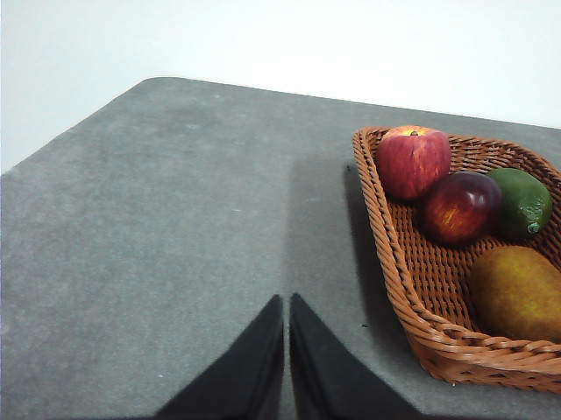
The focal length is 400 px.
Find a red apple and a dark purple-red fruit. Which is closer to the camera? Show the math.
Red apple: at (413, 159), depth ~ 35.9 cm
Dark purple-red fruit: at (460, 207), depth ~ 31.6 cm
Comparison: 31.6 < 35.9
Answer: dark purple-red fruit
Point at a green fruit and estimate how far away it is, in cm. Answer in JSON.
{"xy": [523, 201], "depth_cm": 33.5}
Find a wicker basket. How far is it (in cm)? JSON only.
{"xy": [411, 298], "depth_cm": 21.0}
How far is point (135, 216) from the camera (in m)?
0.346
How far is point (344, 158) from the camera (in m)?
0.497
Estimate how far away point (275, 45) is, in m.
0.663
